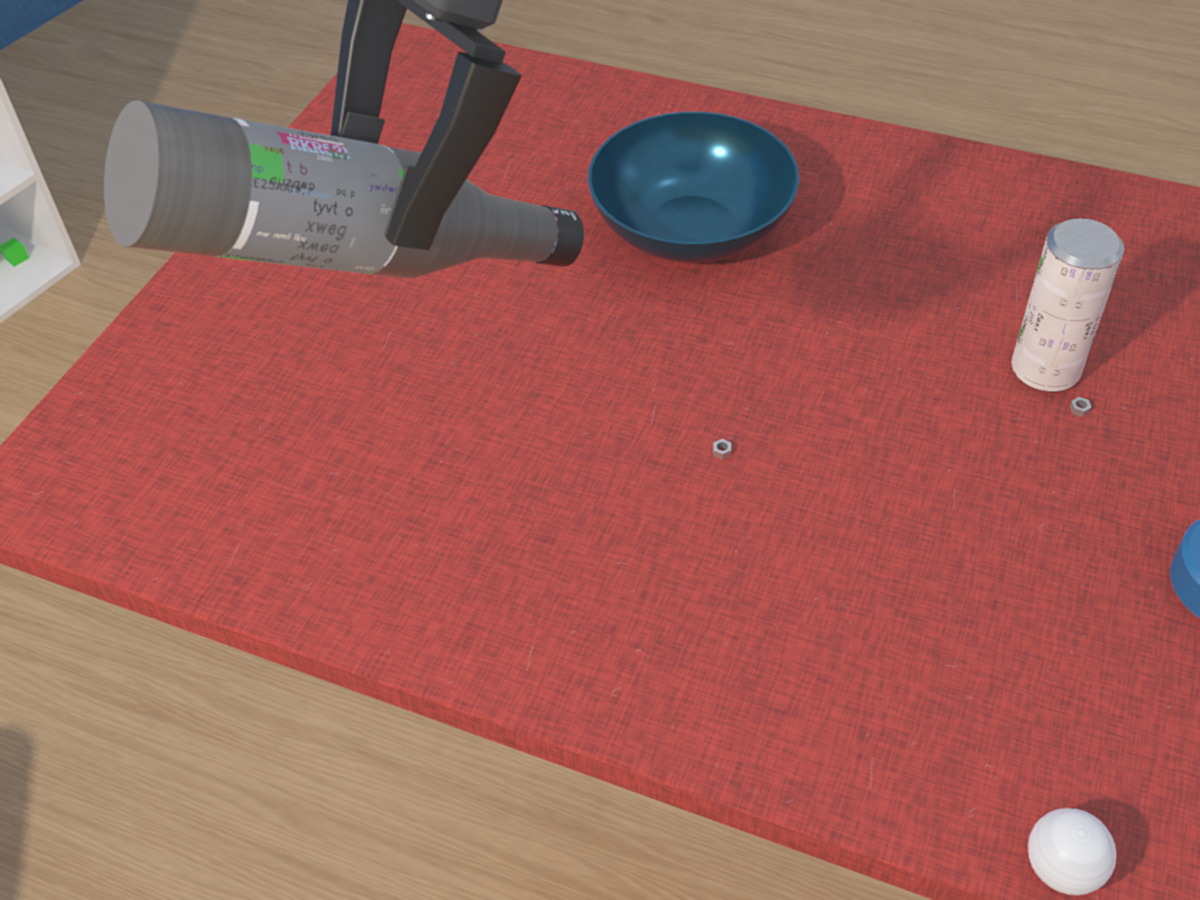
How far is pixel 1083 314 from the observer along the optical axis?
0.972m

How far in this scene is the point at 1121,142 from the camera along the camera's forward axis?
8.954ft

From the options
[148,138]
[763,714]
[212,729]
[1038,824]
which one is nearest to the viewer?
[148,138]

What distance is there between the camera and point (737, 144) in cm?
119.7

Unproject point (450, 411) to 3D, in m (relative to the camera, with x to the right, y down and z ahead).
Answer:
(-0.116, -0.030, 1.047)

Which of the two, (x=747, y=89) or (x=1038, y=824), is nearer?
(x=1038, y=824)

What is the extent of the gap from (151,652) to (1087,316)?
1.512 meters

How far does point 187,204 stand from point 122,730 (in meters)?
1.559

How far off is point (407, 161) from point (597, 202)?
514 millimetres

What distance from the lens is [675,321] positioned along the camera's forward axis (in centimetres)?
110.3

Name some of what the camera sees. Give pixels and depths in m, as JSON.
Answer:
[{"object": "bottle", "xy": [300, 199], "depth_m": 0.574}, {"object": "can", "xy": [1066, 303], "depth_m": 0.966}]

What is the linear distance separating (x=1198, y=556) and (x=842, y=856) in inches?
12.41

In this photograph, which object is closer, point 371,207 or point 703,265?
point 371,207

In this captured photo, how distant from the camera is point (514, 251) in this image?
673mm

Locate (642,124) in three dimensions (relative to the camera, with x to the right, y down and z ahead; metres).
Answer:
(0.038, -0.288, 1.190)

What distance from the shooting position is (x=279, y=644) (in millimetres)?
914

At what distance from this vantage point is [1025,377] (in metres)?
1.036

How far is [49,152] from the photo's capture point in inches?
111.27
